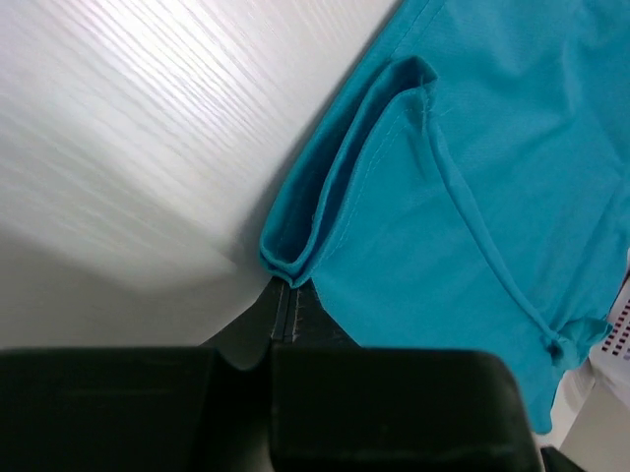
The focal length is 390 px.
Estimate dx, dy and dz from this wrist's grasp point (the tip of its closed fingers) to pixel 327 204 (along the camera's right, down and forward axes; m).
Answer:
(0.013, -0.031, 0.005)

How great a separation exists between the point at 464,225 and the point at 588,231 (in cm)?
19.7

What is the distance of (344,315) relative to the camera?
181mm

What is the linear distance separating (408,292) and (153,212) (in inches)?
5.54

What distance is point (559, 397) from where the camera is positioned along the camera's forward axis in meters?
0.57

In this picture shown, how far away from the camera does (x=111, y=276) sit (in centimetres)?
11.9

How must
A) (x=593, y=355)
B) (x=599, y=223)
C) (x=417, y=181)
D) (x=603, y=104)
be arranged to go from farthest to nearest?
(x=593, y=355)
(x=599, y=223)
(x=603, y=104)
(x=417, y=181)

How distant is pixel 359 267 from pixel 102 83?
0.12m

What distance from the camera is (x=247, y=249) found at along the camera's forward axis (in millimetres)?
147

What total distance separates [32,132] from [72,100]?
0.01 m

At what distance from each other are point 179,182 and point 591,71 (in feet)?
0.90

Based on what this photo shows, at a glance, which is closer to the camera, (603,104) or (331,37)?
(331,37)

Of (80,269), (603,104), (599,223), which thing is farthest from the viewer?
(599,223)

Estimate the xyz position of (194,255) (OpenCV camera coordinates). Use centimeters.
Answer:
(-3.9, 0.5, 13.4)

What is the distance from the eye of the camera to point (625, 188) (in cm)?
35.0

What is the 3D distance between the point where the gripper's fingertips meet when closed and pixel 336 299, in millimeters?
33

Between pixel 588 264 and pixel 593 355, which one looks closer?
pixel 588 264

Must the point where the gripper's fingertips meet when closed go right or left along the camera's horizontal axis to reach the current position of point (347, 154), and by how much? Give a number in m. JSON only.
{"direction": "right", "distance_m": 0.021}

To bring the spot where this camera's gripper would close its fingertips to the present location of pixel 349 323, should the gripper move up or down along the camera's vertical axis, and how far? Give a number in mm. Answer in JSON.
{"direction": "down", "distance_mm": 23}

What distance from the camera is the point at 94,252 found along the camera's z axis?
113 mm

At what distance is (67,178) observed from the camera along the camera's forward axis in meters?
0.10

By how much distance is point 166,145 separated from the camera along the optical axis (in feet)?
0.38

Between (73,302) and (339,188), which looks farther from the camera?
(339,188)

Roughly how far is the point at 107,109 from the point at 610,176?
0.38 meters

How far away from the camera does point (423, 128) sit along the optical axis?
17.4 cm

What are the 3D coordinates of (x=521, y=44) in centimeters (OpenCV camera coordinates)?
(11.0, -10.0, 19.6)

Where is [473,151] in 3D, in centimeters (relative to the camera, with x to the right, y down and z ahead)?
(8.8, -4.7, 20.4)
